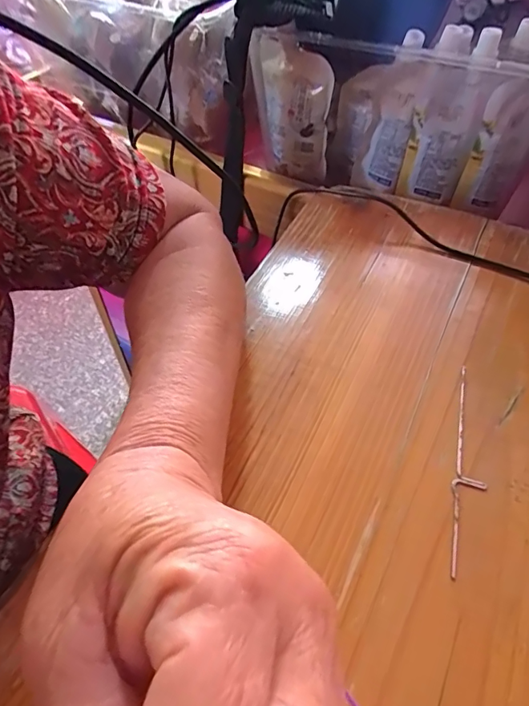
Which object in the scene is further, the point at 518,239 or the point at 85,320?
the point at 85,320

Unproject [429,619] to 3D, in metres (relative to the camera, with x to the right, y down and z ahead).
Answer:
(0.072, 0.116, 0.203)

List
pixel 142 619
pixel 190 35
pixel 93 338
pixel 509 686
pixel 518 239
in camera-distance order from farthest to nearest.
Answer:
pixel 93 338
pixel 190 35
pixel 518 239
pixel 509 686
pixel 142 619

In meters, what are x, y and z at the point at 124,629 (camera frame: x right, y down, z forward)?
(-0.030, 0.060, 0.101)

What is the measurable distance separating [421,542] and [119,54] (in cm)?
57.0

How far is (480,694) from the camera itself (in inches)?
7.31

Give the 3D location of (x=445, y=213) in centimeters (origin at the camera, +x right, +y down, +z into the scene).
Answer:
(15.0, -11.6, 38.8)

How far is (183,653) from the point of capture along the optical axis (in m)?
0.09

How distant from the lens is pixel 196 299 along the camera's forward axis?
238mm

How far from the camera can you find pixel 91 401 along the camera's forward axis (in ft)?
3.82

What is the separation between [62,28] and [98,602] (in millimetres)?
628

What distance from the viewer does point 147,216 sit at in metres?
0.26

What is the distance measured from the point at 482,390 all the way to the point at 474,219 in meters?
0.17

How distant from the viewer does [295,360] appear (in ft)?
0.97

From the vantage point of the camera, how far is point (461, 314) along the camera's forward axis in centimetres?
31.9

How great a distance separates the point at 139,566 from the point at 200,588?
1.6 centimetres

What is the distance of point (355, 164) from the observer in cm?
48.7

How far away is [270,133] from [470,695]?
48.3 centimetres

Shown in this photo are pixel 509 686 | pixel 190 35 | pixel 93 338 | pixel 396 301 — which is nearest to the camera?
pixel 509 686

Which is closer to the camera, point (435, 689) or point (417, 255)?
point (435, 689)

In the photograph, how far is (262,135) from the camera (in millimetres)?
498

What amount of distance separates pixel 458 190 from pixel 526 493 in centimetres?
31.1

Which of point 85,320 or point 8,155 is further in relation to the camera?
point 85,320
